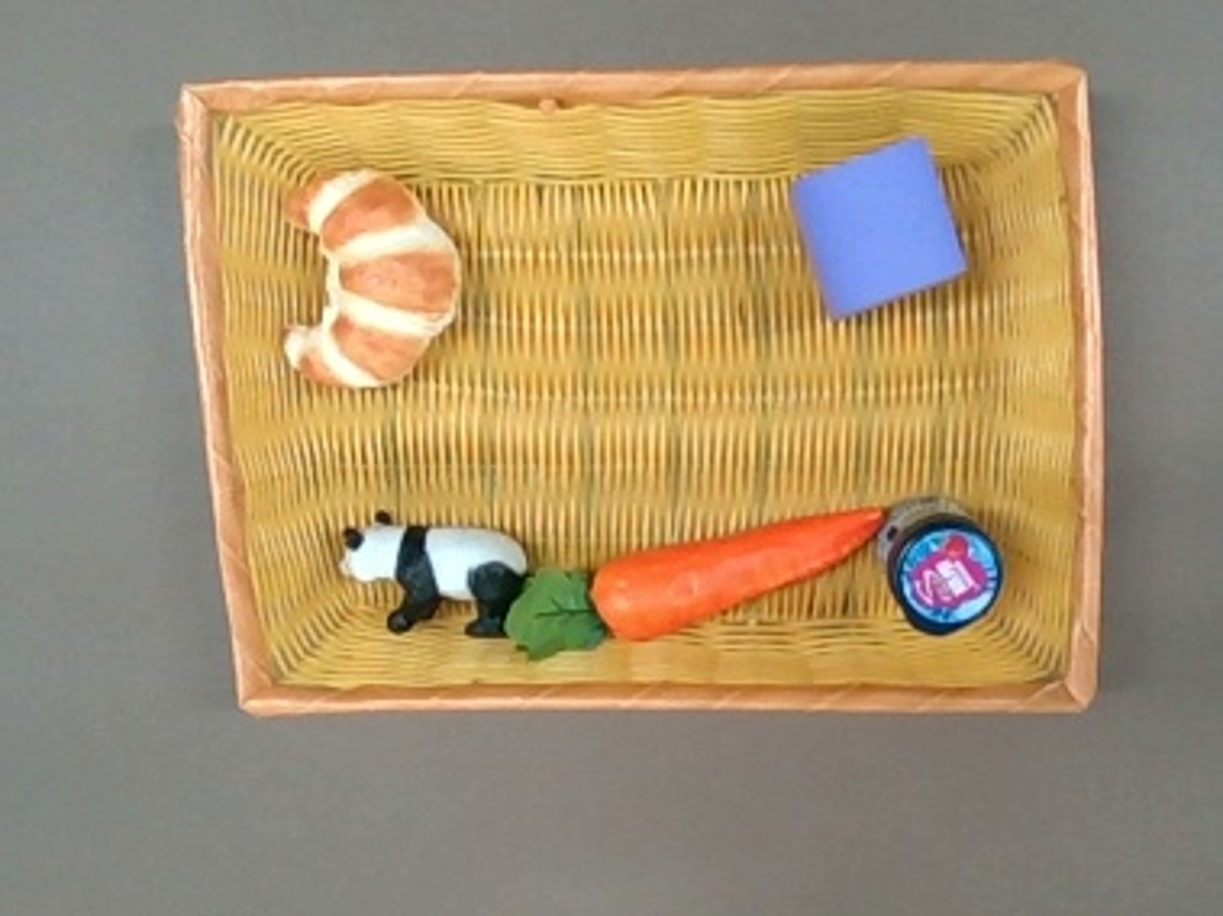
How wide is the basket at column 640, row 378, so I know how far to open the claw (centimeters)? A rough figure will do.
Roughly 28 centimetres.
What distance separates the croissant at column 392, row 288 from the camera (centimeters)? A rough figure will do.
Around 56 centimetres.
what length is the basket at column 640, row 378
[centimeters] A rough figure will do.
I make the basket at column 640, row 378 about 40 centimetres.
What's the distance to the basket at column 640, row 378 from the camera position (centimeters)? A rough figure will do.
I'd estimate 61 centimetres.
